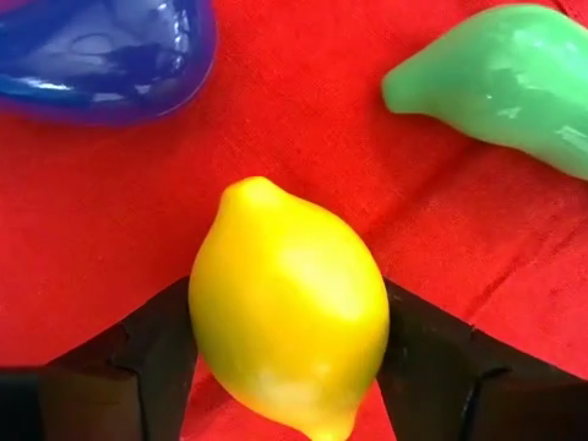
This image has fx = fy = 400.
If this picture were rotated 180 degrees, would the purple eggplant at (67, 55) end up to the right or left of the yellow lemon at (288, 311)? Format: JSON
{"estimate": "right"}

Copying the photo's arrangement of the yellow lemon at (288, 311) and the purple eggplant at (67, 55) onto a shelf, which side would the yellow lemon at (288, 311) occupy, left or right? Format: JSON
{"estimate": "right"}

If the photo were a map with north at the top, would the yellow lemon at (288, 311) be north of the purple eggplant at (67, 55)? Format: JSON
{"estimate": "no"}

